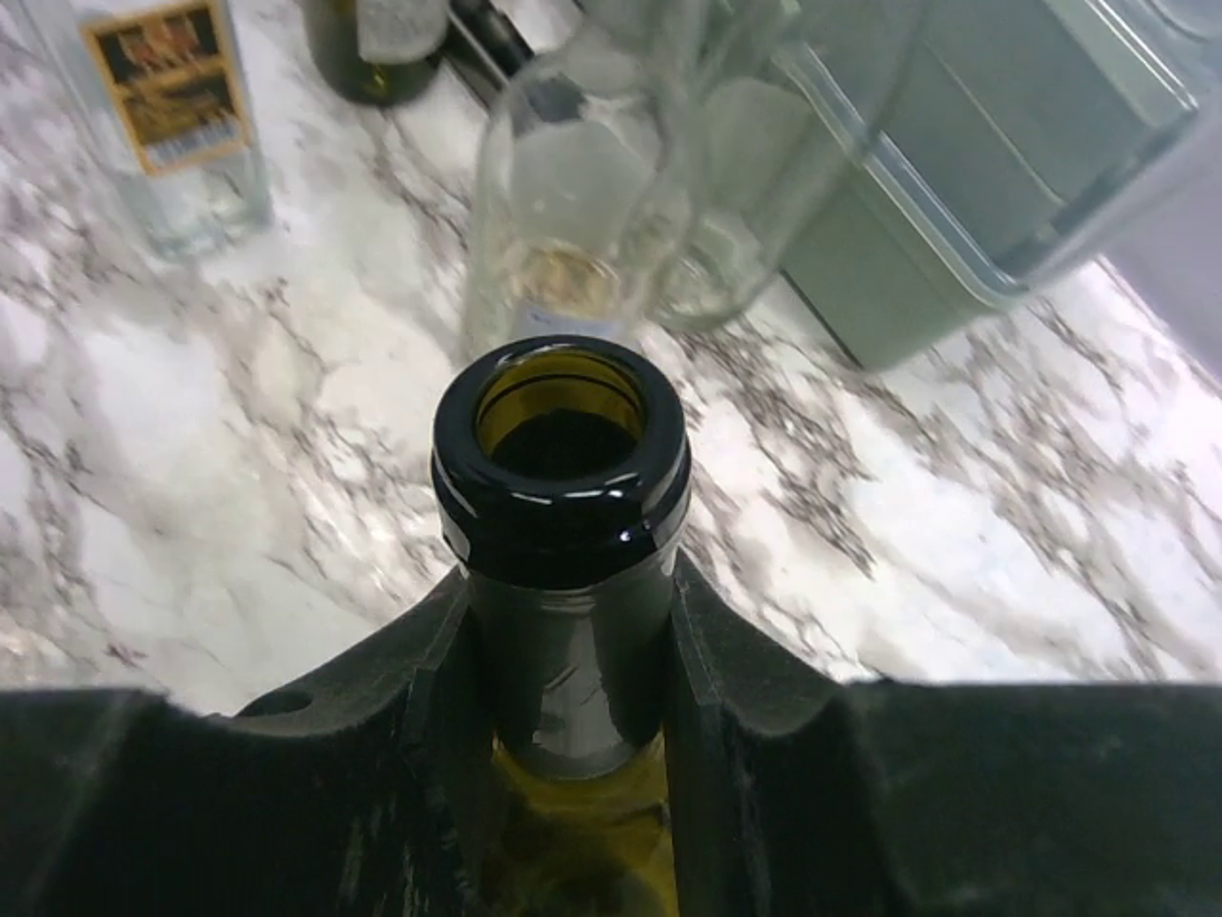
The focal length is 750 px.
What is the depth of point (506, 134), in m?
0.273
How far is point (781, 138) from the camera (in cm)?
38.5
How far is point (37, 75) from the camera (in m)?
0.376
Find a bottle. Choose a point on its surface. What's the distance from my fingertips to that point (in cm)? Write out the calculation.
Where the fingertips would meet: pixel (587, 562), depth: about 14.9 cm
Bottle: pixel (371, 46), depth: about 38.2 cm
Forward = object depth - fingertip depth = 38.2 - 14.9 = 23.3 cm
Right of the fingertips: about -12.1 cm
Down from the fingertips: about -23.4 cm
Distance = sqrt(forward^2 + right^2 + down^2) = sqrt(23.3^2 + (-12.1)^2 + (-23.4)^2) = 35.2 cm
